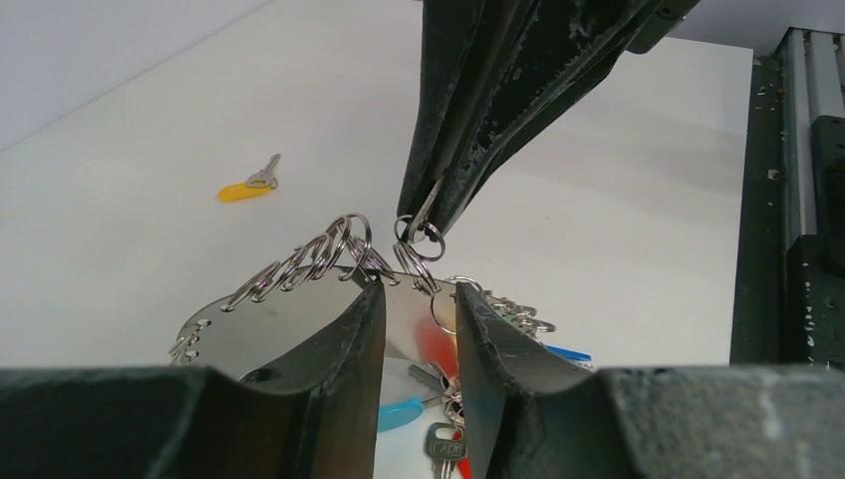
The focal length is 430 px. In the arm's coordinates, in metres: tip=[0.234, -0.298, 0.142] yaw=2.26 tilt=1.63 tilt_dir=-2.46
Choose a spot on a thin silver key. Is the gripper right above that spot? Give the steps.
Thin silver key: at (444, 449)
Going straight down, the gripper lands at: (419, 292)
Error right in the image ≈ 0.005 m
Error up in the image ≈ -0.012 m
Image right, in the arm's axes = (cos(yaw), sin(yaw)) = (cos(2.26), sin(2.26)) = (-0.636, 0.772)
Image up, in the arm's axes = (-sin(yaw), cos(yaw)) = (-0.772, -0.636)
Move = error right × image right + error up × image up = 0.005 × (-0.636, 0.772) + (-0.012) × (-0.772, -0.636) = (0.006, 0.011) m
Goal = tip + move = (0.234, -0.298) + (0.006, 0.011) = (0.240, -0.287) m
Length of the move = √(0.006² + 0.011²) = 0.013 m
Lined up (within 0.02 m)? 0.013 < 0.02, so yes
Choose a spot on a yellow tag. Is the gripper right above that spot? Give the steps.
Yellow tag: at (236, 192)
Going straight down, the gripper lands at: (419, 292)
Error right in the image ≈ -0.175 m
Error up in the image ≈ 0.210 m
Image right, in the arm's axes = (cos(yaw), sin(yaw)) = (cos(2.26), sin(2.26)) = (-0.636, 0.772)
Image up, in the arm's axes = (-sin(yaw), cos(yaw)) = (-0.772, -0.636)
Move = error right × image right + error up × image up = -0.175 × (-0.636, 0.772) + 0.210 × (-0.772, -0.636) = (-0.051, -0.269) m
Goal = tip + move = (0.234, -0.298) + (-0.051, -0.269) = (0.183, -0.567) m
Length of the move = √((-0.051)² + (-0.269)²) = 0.274 m
Lined up (within 0.02 m)? 0.274 ≥ 0.02, so no
